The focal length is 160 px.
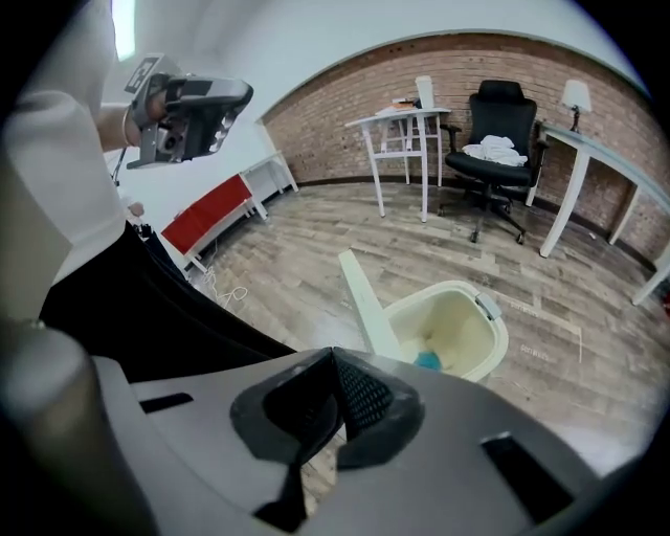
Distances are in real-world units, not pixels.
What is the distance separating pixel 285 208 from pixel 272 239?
0.771 m

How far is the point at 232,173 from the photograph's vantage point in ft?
6.816

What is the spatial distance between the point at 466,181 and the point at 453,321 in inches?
62.88

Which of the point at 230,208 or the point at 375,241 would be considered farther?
the point at 230,208

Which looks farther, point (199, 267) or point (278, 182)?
point (278, 182)

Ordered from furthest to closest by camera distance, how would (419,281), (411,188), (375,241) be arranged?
1. (411,188)
2. (375,241)
3. (419,281)

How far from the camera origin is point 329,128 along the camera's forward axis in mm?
1582

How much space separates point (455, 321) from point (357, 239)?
0.913 meters

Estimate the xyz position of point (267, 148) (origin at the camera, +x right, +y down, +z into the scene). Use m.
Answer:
(-1.175, -2.201, 2.279)

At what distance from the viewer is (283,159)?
7.088ft

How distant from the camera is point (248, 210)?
251.4 centimetres

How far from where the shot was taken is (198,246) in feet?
6.711

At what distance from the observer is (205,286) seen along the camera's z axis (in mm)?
1509

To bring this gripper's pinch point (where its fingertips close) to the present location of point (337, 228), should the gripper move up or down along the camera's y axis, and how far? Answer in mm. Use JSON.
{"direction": "up", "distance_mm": 431}

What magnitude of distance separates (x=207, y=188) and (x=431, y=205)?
9.834 ft

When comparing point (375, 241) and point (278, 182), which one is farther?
point (278, 182)

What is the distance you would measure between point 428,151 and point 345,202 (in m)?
1.011

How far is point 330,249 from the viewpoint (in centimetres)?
119.7

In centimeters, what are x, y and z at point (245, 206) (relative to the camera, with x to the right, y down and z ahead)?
(-154.0, -113.8, 245.3)

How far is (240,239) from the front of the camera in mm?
1999

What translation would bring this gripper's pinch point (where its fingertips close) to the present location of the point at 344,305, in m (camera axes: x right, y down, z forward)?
(0.069, 0.129, 0.742)

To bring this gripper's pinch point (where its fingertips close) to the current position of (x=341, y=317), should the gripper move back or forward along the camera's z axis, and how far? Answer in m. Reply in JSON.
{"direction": "forward", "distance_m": 0.700}

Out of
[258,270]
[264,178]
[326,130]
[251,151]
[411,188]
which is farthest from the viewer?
[264,178]

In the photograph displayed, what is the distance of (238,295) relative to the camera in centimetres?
119.6

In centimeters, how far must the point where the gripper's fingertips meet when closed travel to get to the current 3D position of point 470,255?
106.6

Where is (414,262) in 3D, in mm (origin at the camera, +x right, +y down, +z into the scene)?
(478, -56, 882)

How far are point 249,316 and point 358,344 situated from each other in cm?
77.2
